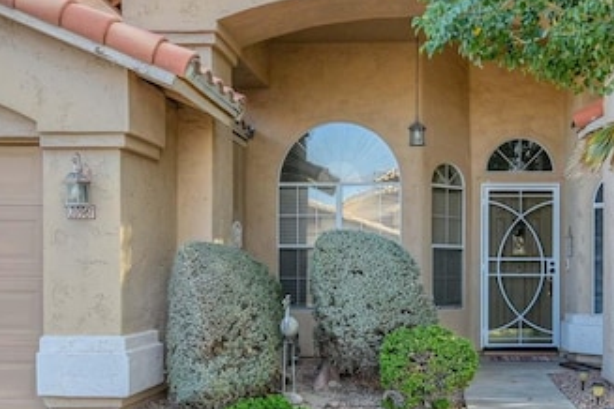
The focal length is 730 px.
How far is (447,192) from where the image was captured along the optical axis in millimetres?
11711

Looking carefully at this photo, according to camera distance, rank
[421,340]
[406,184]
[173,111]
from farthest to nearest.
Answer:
[406,184] → [173,111] → [421,340]

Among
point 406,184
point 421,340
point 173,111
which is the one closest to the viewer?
point 421,340

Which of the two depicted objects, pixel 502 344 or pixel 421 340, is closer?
pixel 421 340

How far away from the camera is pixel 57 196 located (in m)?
7.81

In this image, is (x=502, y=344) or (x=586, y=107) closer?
(x=586, y=107)

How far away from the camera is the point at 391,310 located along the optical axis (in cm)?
824

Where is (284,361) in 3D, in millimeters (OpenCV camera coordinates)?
(-229, 1745, 8218)

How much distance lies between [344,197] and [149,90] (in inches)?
166

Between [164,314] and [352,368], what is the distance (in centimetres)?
222

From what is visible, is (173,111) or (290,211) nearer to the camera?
(173,111)

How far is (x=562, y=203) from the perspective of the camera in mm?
11653

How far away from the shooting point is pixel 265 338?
7777mm

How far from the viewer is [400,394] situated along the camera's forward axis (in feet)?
25.7

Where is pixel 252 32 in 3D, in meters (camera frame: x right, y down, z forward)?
(-0.69, -2.30, 10.03)

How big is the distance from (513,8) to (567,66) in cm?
75

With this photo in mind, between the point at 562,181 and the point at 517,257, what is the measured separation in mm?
1485

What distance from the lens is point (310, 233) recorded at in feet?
38.2

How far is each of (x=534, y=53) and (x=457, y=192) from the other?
5393 mm

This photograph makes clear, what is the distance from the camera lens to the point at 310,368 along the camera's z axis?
1012cm

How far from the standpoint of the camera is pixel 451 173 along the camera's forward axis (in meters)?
11.8

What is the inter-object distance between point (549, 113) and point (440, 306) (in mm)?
3693

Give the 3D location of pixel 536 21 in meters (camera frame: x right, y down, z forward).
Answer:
(2.14, -1.71, 6.60)
